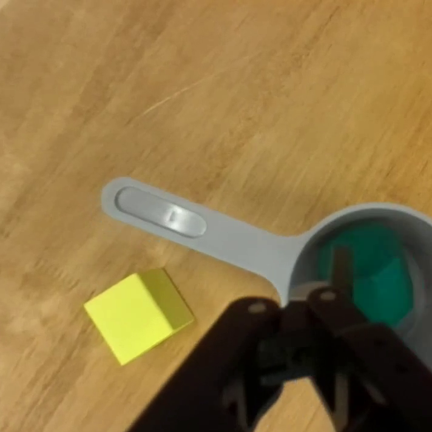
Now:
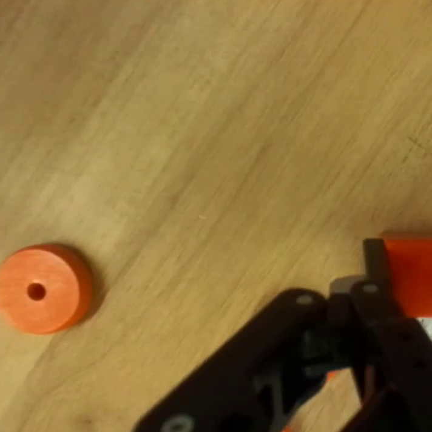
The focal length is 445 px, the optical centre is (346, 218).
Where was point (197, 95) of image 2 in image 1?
out of view
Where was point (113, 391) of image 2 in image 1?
out of view
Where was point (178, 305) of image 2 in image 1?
out of view
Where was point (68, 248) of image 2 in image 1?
out of view
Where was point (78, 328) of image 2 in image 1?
out of view
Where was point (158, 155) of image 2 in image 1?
out of view
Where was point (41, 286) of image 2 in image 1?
out of view
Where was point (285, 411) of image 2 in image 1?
on the gripper
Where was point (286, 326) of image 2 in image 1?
on the gripper
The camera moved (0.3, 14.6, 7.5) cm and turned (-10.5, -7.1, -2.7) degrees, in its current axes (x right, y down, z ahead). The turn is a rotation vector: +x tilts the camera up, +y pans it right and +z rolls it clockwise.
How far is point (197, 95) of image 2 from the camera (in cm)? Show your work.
Match in image 1: out of view, so can't triangulate
Depth ~ 18.6 cm
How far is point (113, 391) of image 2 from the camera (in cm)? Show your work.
Match in image 1: out of view, so can't triangulate
Depth ~ 19.5 cm
